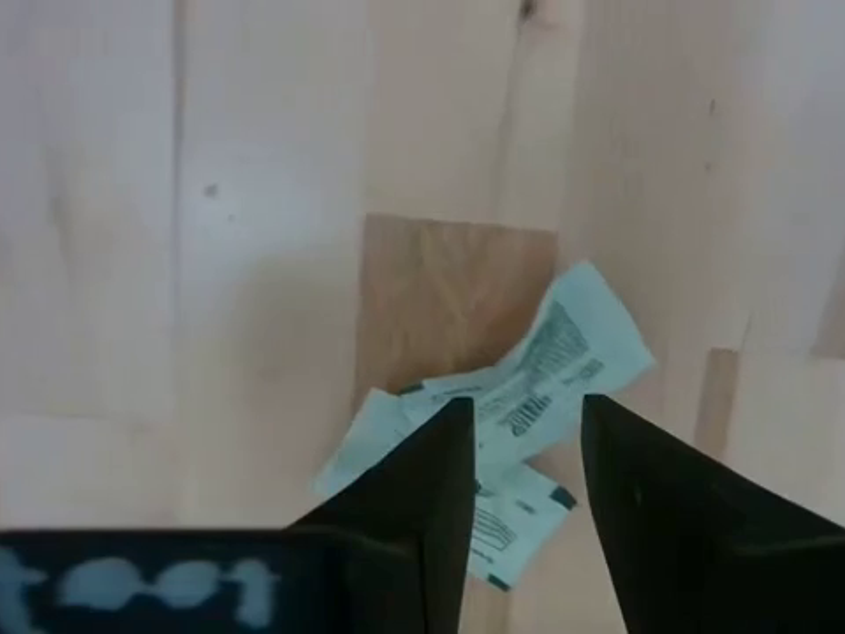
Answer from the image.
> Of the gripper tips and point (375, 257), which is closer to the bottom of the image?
the gripper tips
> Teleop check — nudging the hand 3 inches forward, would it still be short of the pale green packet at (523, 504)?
no
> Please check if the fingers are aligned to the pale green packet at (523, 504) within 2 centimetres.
no
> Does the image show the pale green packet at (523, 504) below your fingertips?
yes
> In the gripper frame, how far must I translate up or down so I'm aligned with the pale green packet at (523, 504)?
1.7 inches down
